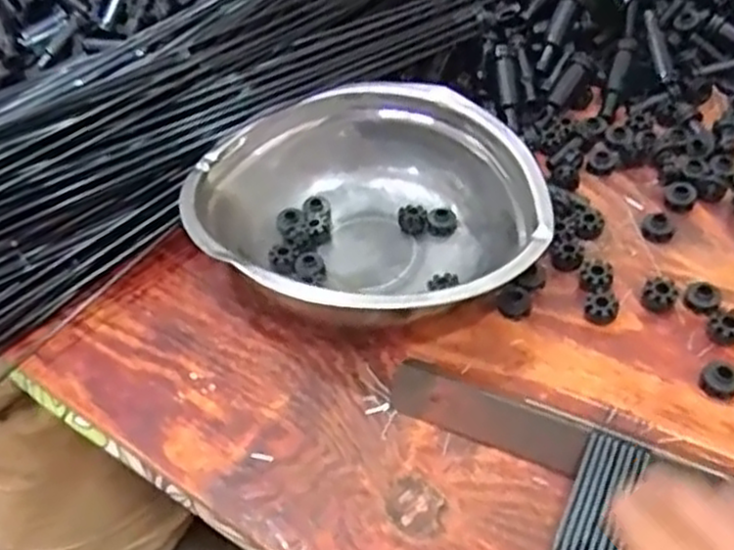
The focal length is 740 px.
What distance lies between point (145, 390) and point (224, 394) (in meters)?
0.050

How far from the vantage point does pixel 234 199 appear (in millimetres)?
496

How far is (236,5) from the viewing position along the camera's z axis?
1.814 feet

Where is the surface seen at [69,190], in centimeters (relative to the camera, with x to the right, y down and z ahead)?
(-19.2, -5.5, 48.1)

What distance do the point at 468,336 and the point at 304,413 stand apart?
0.104 m

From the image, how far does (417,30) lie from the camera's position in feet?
1.771

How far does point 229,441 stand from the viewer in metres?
0.405

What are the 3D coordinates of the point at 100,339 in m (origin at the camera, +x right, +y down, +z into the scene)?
(-0.166, 0.040, 0.463)

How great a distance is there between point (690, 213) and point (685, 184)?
0.063 ft

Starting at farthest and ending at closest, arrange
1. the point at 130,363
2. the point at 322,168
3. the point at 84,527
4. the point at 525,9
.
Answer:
the point at 84,527
the point at 525,9
the point at 322,168
the point at 130,363

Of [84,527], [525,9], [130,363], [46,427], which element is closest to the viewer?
[130,363]

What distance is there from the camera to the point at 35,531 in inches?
40.38

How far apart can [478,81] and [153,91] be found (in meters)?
0.238

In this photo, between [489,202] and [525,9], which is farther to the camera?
[525,9]

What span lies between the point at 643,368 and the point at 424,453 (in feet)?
0.430

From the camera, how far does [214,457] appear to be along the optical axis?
40.0 centimetres

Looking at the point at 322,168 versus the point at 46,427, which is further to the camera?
the point at 46,427

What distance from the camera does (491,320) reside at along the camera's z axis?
43.7 centimetres

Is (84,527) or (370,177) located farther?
(84,527)

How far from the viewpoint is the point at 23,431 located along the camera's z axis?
88.8cm

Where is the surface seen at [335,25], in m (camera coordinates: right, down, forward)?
(-0.023, -0.183, 0.547)

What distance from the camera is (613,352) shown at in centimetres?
41.8

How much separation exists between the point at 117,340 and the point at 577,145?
0.333 meters
